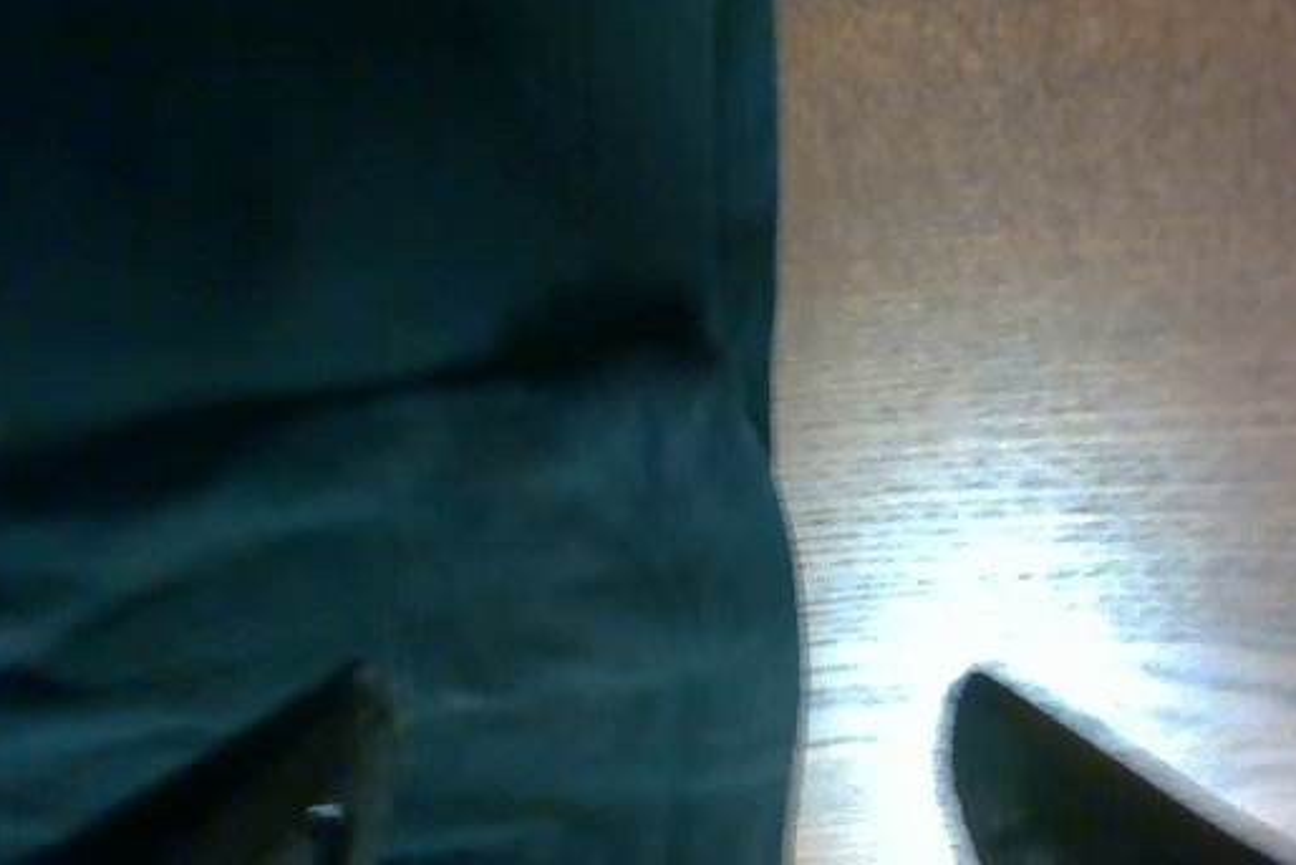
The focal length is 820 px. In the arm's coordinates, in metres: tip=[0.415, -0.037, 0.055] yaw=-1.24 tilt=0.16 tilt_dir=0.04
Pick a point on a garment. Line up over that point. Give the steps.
Garment: pixel (326, 220)
Spot straight below the gripper: (654, 500)
Offset right in the picture ~ -0.056 m
Offset up in the picture ~ 0.053 m
Picture right, in the arm's axes = (cos(yaw), sin(yaw)) = (cos(-1.24), sin(-1.24)) = (0.325, -0.946)
Picture up, in the arm's axes = (-sin(yaw), cos(yaw)) = (0.946, 0.325)
Move = offset right * picture right + offset up * picture up = -0.056 * (0.325, -0.946) + 0.053 * (0.946, 0.325) = (0.032, 0.070) m
New position = tip + move = (0.415, -0.037) + (0.032, 0.070) = (0.447, 0.033) m
Distance to move = sqrt(0.032**2 + 0.070**2) = 0.077 m
Lined up before the move (within 0.02 m)? 0.077 >= 0.02, so no
